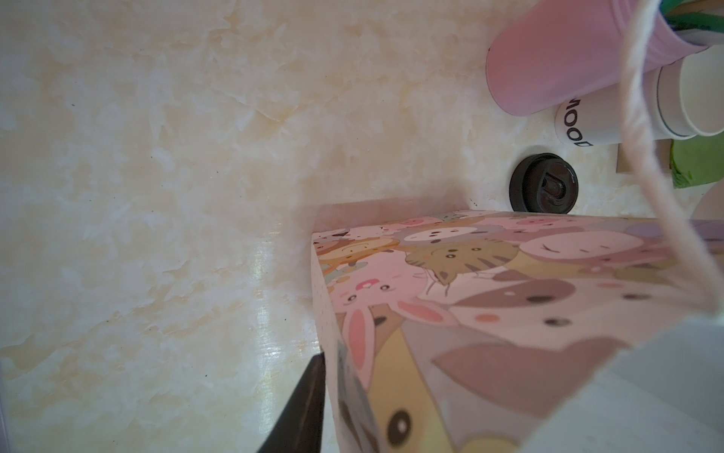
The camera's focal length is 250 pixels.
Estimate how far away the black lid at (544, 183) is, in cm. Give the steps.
Physical size ~ 8.6 cm
Edges: (510, 181), (577, 185)
Size in pixels = sqrt((577 - 510)**2 + (185 - 181)**2) = 67 px
Depth = focal length * physical size / size in pixels = 250 * 8.6 / 67 = 32.1 cm
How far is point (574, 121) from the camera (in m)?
0.32
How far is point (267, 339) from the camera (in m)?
0.29
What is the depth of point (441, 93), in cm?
31.6
